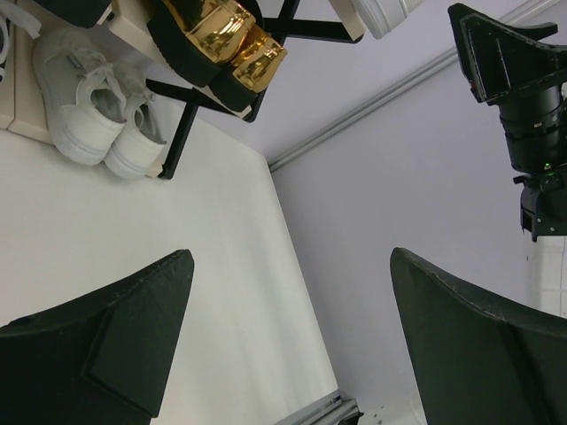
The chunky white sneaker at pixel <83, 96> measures 98 mm across.
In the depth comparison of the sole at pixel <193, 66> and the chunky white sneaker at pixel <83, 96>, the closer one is the sole.
